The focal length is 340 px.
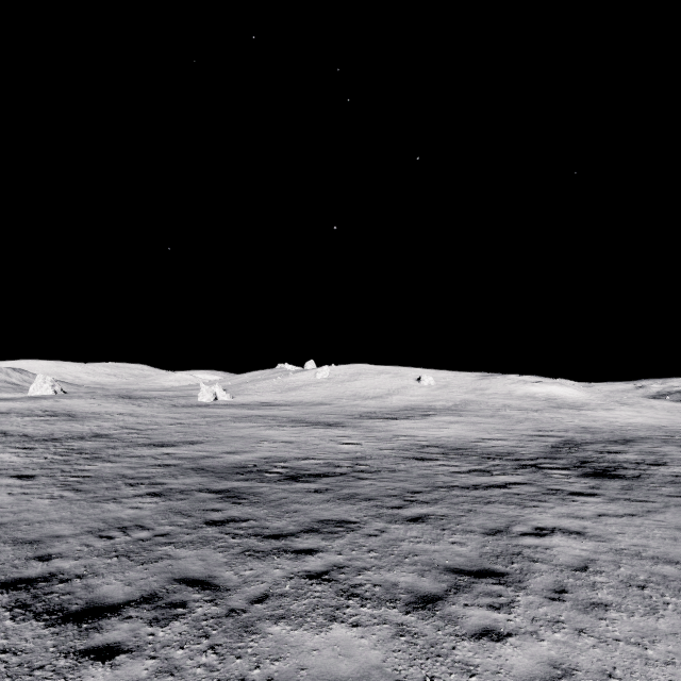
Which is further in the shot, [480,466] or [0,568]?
[480,466]

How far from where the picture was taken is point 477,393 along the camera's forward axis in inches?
2598

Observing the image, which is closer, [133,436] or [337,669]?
[337,669]

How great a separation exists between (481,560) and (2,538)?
11.6 meters

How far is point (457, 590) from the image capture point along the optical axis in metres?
6.62

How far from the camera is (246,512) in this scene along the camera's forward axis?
10531mm

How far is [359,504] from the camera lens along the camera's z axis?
11367mm

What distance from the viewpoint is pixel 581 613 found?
598 centimetres

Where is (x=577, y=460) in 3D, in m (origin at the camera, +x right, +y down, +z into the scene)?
(13.50, 6.83, 19.42)

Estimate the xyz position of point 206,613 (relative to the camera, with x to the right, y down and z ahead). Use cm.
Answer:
(-228, 467, 582)

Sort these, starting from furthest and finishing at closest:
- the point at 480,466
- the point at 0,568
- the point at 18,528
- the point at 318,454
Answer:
1. the point at 318,454
2. the point at 480,466
3. the point at 18,528
4. the point at 0,568

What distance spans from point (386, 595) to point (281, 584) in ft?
6.74

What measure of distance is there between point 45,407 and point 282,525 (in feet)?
157

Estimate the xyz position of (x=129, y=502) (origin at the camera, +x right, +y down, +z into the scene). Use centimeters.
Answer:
(-695, 534, 1120)

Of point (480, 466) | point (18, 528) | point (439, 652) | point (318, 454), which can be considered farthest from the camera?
point (318, 454)

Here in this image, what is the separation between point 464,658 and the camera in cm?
494

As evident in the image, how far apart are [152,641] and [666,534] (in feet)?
41.3

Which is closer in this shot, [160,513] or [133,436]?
[160,513]

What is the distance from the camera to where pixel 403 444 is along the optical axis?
23875 millimetres

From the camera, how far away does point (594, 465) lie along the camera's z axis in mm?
18094

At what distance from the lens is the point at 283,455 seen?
19.2 m

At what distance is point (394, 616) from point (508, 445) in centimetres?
2161

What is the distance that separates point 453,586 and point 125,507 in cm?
996
